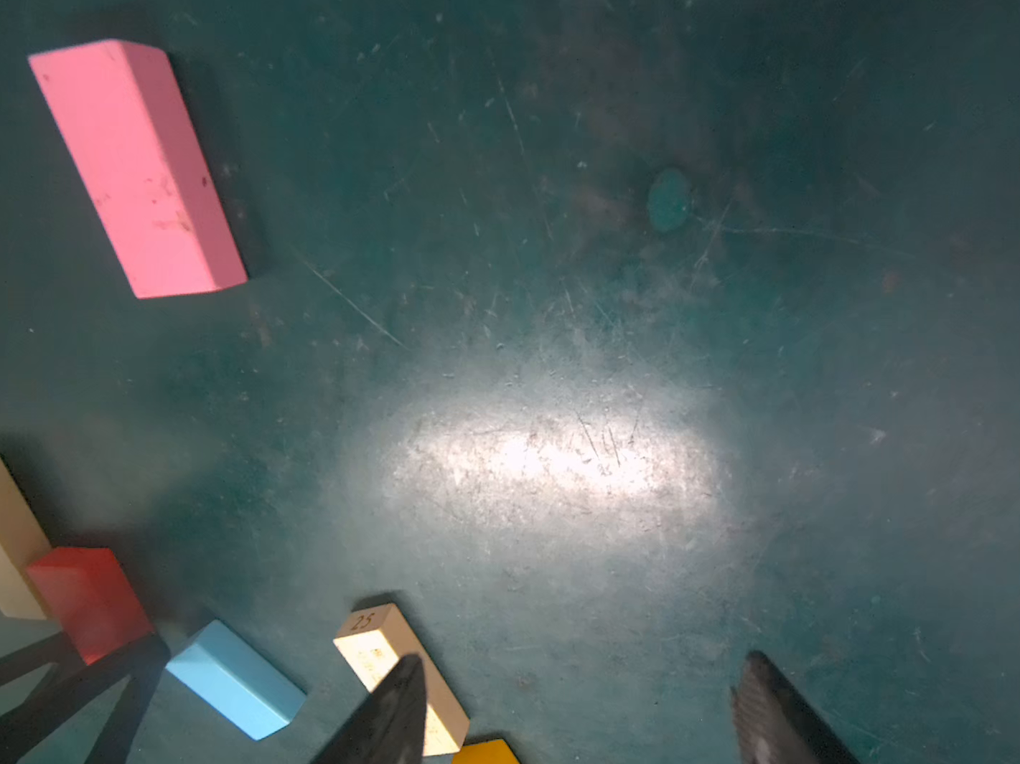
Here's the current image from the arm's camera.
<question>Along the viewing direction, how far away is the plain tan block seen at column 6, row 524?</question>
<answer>The plain tan block seen at column 6, row 524 sits about 8.2 inches away.</answer>
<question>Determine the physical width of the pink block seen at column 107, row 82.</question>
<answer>I'd estimate 1.3 inches.</answer>
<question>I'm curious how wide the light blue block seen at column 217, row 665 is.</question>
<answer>Something like 1.3 inches.</answer>
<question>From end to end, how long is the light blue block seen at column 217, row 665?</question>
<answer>Somewhere around 2.3 inches.</answer>
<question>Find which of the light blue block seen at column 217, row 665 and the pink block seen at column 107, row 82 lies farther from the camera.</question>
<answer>The light blue block, it's more distant.</answer>
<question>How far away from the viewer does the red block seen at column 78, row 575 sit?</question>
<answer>Roughly 8.3 inches.</answer>
